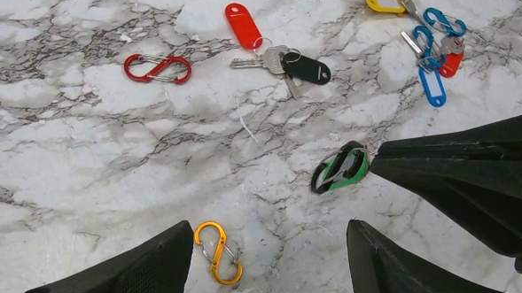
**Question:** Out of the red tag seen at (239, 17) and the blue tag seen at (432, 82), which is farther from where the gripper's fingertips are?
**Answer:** the blue tag

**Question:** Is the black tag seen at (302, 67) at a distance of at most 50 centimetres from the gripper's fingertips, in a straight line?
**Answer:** yes

